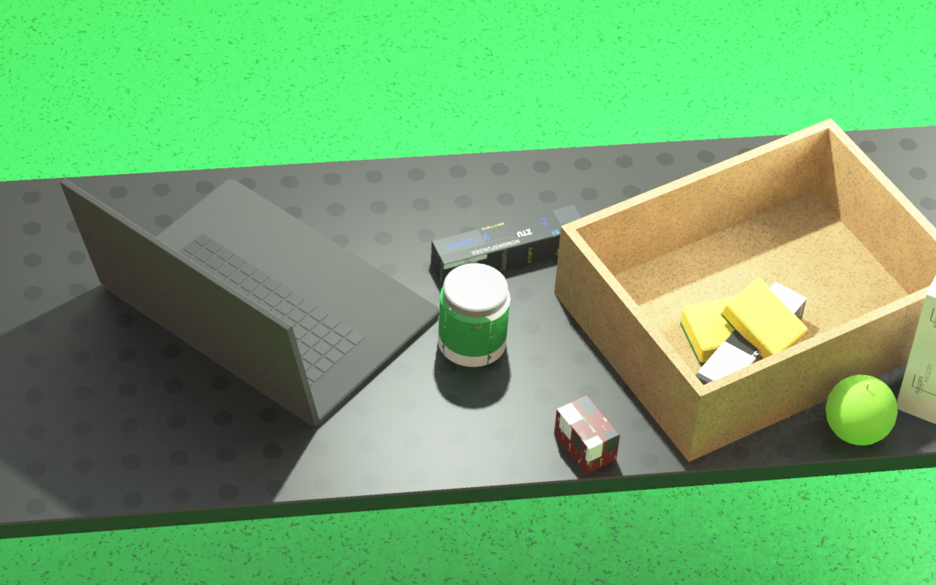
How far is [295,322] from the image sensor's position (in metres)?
2.976

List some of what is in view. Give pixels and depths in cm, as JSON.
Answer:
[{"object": "sponge", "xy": [763, 319], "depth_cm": 293.3}, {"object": "box", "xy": [586, 433], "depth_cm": 283.5}]

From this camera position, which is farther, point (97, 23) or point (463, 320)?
point (97, 23)

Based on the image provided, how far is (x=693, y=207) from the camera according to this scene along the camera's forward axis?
305.2cm

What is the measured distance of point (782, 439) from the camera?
114.29 inches

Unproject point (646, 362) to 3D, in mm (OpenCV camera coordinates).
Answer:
(208, 82, 2880)

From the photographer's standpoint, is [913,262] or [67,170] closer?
[913,262]

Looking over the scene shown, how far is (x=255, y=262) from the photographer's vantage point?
119.66 inches

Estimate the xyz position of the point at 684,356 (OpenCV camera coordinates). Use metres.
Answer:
(0.262, 0.077, 2.979)

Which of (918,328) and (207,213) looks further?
(207,213)

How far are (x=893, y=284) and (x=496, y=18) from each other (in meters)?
1.385

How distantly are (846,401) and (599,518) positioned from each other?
30.75 inches

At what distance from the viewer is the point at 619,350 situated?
2.933 meters

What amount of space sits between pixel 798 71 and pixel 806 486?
902 mm

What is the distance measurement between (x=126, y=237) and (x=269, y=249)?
27.7 cm

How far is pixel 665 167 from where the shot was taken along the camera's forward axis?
3.199 meters

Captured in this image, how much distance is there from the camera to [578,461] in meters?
2.863

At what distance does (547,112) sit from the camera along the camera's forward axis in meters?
4.134
